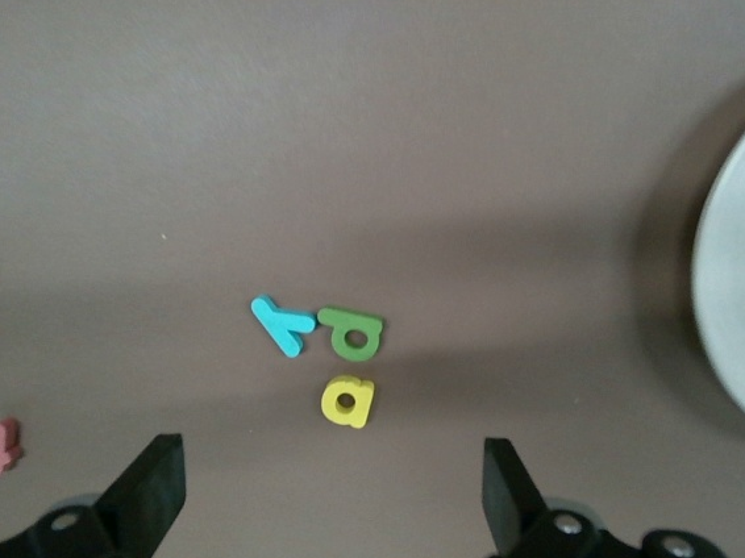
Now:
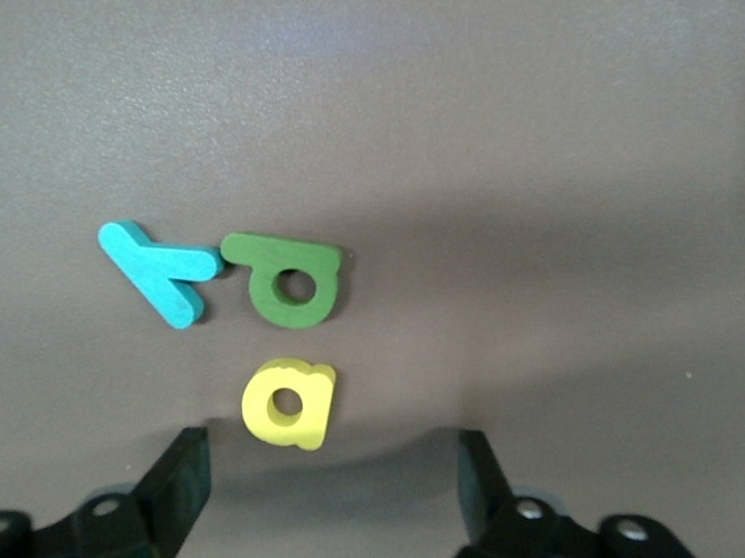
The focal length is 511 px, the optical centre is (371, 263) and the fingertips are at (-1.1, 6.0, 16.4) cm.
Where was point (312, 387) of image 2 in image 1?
[361, 393]
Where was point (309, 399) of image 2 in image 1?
[359, 400]
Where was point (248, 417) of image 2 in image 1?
[324, 408]
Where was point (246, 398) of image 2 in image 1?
[324, 397]
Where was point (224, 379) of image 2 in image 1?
[311, 385]
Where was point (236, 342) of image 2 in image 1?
[320, 365]
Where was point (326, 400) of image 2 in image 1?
[368, 401]
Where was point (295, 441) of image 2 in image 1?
[349, 422]
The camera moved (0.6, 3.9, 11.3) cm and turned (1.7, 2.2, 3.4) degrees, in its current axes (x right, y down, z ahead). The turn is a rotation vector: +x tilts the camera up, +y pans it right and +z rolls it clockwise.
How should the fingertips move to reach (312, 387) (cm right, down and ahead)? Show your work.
In image 1: (361, 393)
Lens distortion: small
Without the rotation = (361, 393) rotated by (-1.7, -2.2, -3.4) degrees = (349, 410)
Disparity in x = 349 − 312 = 37 px
Pixels from centre = 349 − 371 = -22 px
Depth = (focal length × move right − pixels from centre × move ahead) / disparity = (511 × 0.6 − (-22) × 11.3) / 37 = (306.6 − (-248.6)) / 37 = 555.2 / 37 = 15.0 cm
Right of the camera = (x − centre x) × depth / focal length = (312 − 371) × 15.0 / 511 = -1.7 cm
Down from the camera = (y − centre y) × depth / focal length = (387 − 263) × 15.0 / 511 = 3.6 cm
Offset = (right, down, depth) − fingertips = (-1.7, 3.6, 15.0) − (-1.1, 6.0, 16.4) = (-0.6, -2.4, -1.4) cm
If I closed now, would that point be between the fingertips? no
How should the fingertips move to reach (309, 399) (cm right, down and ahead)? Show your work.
In image 1: (359, 400)
Lens distortion: small
Without the rotation = (359, 400) rotated by (-1.7, -2.2, -3.4) degrees = (348, 418)
Disparity in x = 348 − 309 = 39 px
Pixels from centre = 348 − 371 = -23 px
Depth = (focal length × move right − pixels from centre × move ahead) / disparity = (511 × 0.6 − (-23) × 11.3) / 39 = (306.6 − (-259.9)) / 39 = 566.5 / 39 = 14.5 cm
Right of the camera = (x − centre x) × depth / focal length = (309 − 371) × 14.5 / 511 = -1.8 cm
Down from the camera = (y − centre y) × depth / focal length = (399 − 263) × 14.5 / 511 = 3.9 cm
Offset = (right, down, depth) − fingertips = (-1.8, 3.9, 14.5) − (-1.1, 6.0, 16.4) = (-0.7, -2.1, -1.9) cm
If I closed now, would that point be between the fingertips? no
